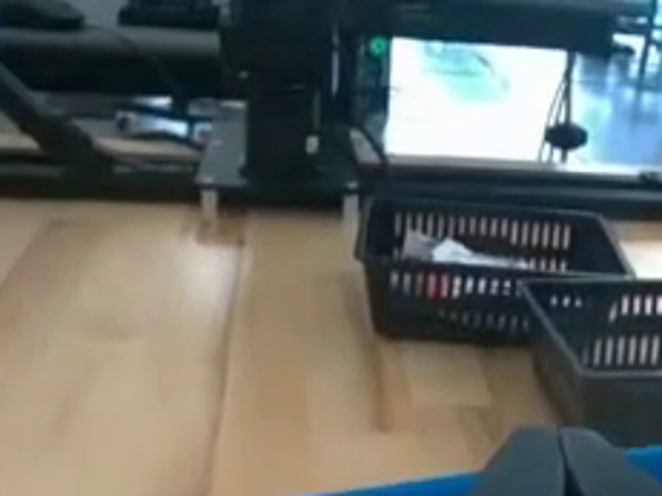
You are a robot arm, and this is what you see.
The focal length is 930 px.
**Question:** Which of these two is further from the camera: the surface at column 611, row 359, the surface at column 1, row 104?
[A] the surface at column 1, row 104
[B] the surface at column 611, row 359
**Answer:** A

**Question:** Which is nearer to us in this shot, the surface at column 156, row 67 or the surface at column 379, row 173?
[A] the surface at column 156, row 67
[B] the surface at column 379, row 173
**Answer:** B

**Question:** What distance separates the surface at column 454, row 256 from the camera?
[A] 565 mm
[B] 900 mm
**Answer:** A

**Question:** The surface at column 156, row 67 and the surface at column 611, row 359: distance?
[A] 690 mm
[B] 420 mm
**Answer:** A

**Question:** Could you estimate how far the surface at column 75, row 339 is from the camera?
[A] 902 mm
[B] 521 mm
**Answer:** B

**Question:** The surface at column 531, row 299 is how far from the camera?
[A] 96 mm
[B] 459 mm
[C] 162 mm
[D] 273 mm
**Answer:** B

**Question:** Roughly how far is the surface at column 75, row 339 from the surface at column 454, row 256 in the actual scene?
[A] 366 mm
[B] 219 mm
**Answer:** B

